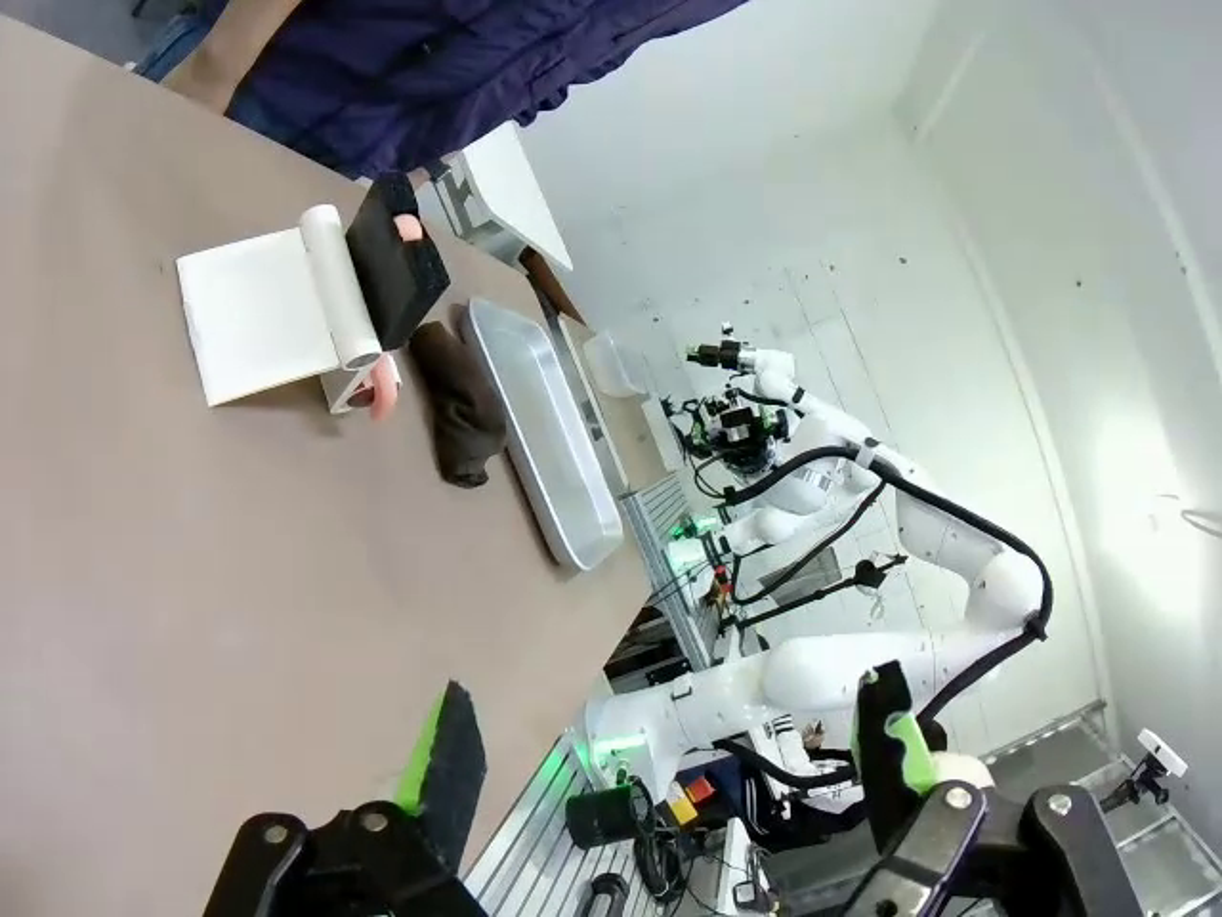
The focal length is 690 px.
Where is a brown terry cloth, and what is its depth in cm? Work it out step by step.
Pixel: (468, 419)
Endpoints: (442, 325), (482, 485)
Apparent size = sqrt((482 - 442)^2 + (485 - 325)^2) = 165 px
Actual size: about 16.5 cm
Depth = focal length * actual size / apparent size = 690 * 16.5 / 165 = 69.0 cm
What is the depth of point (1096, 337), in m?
2.37
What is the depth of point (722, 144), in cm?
316.6
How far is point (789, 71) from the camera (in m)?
2.64
